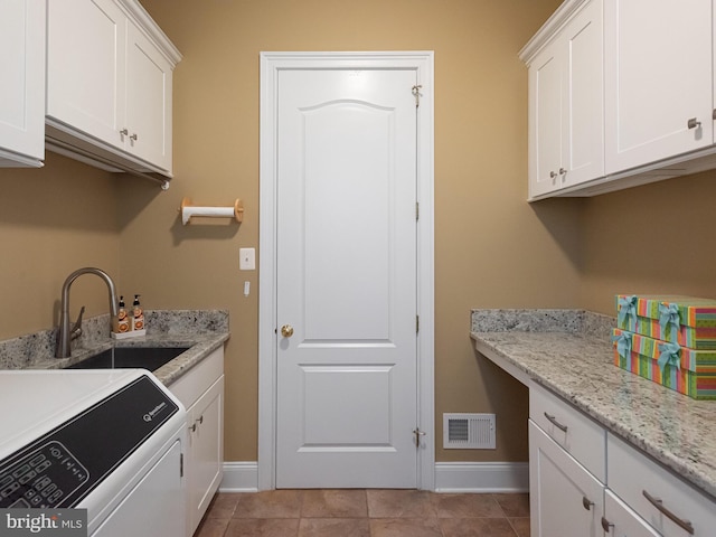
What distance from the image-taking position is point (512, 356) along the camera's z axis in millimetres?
1679

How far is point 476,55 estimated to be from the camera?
2232 mm

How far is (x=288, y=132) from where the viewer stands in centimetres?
222

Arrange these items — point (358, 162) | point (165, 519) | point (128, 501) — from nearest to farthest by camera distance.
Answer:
point (128, 501)
point (165, 519)
point (358, 162)

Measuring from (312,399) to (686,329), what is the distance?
1693 mm

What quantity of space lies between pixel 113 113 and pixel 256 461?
6.05ft

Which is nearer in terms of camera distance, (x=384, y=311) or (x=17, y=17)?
(x=17, y=17)

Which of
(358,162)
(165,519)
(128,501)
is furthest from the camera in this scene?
(358,162)

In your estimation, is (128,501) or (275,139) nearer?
(128,501)

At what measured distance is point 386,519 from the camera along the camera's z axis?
1957mm

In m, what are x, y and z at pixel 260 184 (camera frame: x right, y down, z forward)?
(-0.54, -0.47, 2.22)

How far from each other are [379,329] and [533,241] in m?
0.99

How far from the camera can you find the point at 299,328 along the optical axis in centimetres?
222

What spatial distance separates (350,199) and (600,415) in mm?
1546

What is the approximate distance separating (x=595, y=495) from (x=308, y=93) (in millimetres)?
2150

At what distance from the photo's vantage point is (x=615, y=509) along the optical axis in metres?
1.04

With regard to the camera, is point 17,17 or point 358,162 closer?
point 17,17

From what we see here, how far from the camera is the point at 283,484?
2215 millimetres

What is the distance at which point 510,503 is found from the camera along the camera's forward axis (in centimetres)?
211

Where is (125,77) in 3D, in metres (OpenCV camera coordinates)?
(-0.98, -0.81, 1.70)

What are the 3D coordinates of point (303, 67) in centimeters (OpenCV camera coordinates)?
(-30, -110, 221)

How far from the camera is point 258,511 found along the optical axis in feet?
6.64

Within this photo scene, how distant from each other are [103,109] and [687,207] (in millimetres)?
2309
